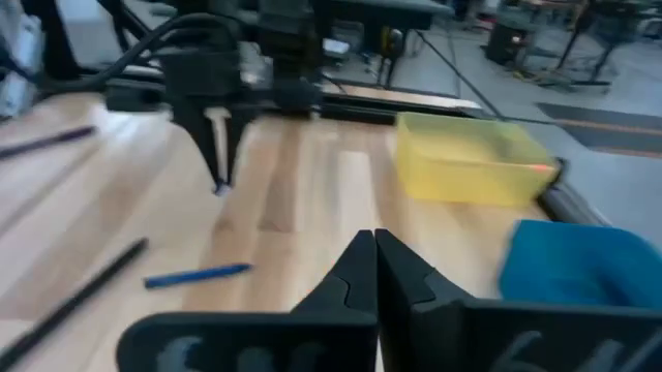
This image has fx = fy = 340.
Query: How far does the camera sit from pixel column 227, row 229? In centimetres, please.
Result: 34.5 cm
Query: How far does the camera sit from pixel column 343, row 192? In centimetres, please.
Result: 42.2 cm
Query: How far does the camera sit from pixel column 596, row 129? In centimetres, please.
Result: 302.7 cm
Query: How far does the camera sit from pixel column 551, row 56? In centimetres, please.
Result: 427.1 cm
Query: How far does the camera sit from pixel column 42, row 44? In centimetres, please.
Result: 49.8 cm
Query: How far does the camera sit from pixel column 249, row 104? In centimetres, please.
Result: 30.9 cm
